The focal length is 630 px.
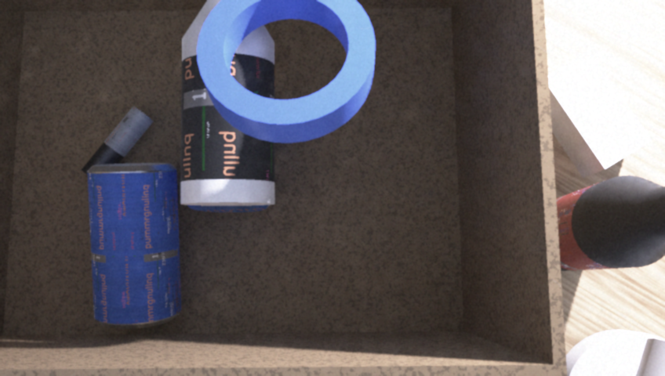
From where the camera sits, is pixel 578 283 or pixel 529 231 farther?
pixel 578 283

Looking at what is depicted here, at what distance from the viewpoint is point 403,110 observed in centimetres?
55.6

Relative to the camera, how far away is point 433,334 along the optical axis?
49.4cm

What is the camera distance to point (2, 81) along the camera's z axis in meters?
0.531

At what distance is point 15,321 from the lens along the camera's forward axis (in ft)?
1.737

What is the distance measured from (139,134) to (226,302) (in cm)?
16.2

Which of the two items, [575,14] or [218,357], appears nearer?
[218,357]

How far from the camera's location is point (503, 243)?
0.404 metres

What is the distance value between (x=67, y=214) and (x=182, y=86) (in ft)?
0.627

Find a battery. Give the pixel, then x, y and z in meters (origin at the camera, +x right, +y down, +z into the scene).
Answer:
(120, 139), at (-0.179, -0.041, 0.532)

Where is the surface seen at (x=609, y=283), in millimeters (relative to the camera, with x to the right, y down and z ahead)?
(237, 81, 537)

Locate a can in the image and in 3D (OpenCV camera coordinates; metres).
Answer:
(134, 244), at (-0.146, 0.041, 0.463)

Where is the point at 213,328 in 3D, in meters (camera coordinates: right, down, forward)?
(-0.100, 0.118, 0.528)

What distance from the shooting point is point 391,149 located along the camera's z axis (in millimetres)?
551

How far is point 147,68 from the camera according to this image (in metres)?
0.562

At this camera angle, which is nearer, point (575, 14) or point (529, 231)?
point (529, 231)

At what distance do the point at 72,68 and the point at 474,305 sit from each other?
1.322 feet

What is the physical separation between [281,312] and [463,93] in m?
0.238

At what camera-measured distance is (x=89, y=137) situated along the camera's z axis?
0.553 meters
